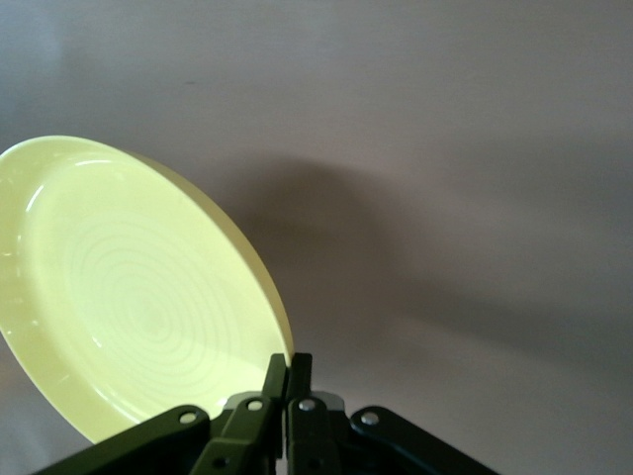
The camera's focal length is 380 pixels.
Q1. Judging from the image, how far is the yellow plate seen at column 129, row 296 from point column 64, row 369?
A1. 7.0 centimetres

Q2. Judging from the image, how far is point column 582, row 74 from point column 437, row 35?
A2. 7.4 centimetres

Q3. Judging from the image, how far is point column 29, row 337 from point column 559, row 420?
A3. 33.1 centimetres

